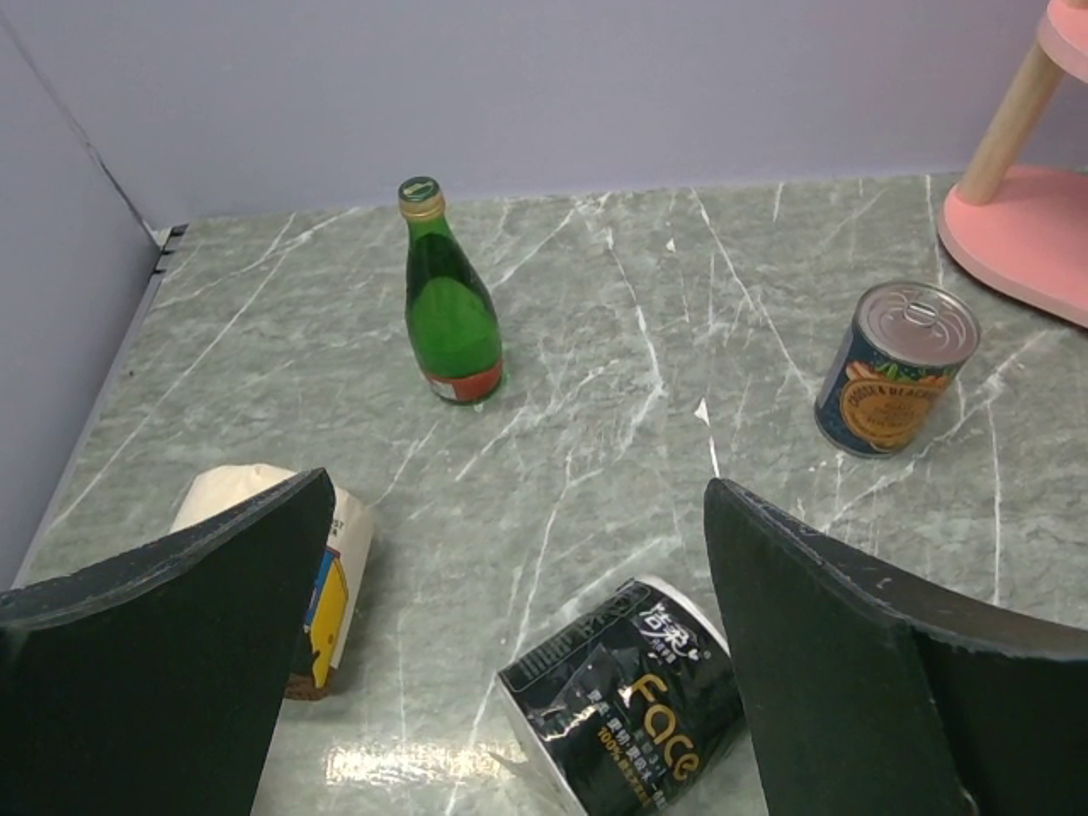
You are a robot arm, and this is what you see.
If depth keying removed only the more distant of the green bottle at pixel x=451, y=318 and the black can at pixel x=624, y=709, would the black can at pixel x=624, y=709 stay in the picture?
yes
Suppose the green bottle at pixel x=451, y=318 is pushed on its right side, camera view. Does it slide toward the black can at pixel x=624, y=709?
no
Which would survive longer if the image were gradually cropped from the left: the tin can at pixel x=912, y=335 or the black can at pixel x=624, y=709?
the tin can
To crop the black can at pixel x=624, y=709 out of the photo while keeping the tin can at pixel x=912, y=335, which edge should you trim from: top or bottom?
bottom
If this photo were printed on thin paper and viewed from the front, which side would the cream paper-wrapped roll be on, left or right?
left
